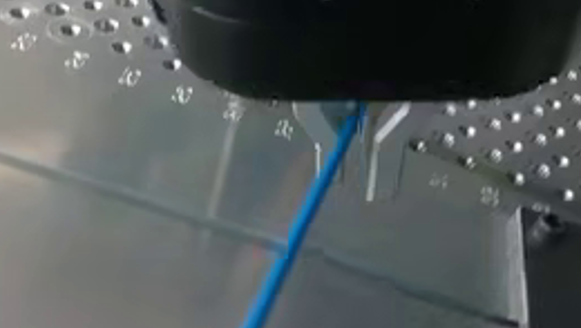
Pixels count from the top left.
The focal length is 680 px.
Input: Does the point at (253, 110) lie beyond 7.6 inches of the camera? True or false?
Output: true
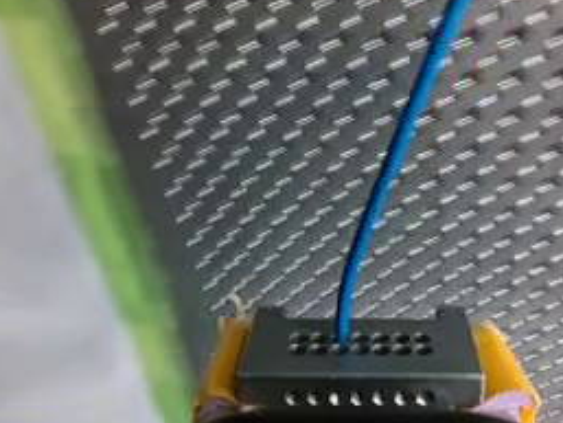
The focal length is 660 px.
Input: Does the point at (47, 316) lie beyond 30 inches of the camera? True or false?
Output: false
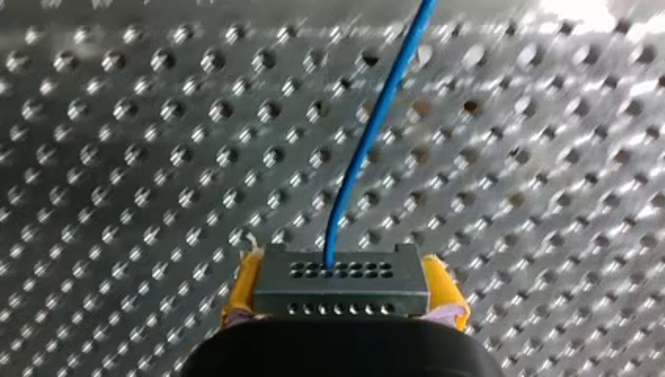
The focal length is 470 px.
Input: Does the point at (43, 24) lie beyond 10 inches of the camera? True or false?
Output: false
